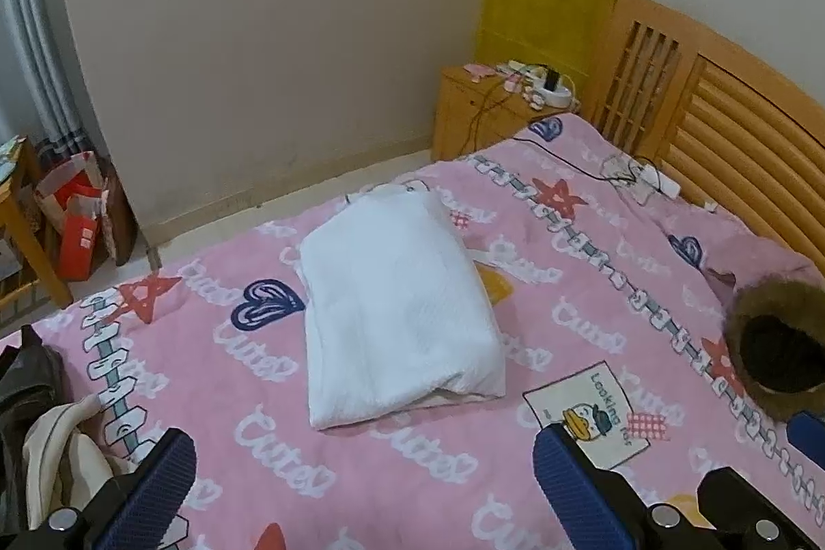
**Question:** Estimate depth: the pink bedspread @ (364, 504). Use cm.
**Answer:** 48.9 centimeters

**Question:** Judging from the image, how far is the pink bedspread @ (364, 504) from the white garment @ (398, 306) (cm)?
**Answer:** 27.2 centimeters

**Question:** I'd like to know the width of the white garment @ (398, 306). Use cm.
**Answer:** 27.2 centimeters

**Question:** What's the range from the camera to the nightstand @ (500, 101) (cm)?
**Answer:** 119.6 centimeters

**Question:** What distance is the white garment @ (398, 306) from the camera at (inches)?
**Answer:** 23.1 inches

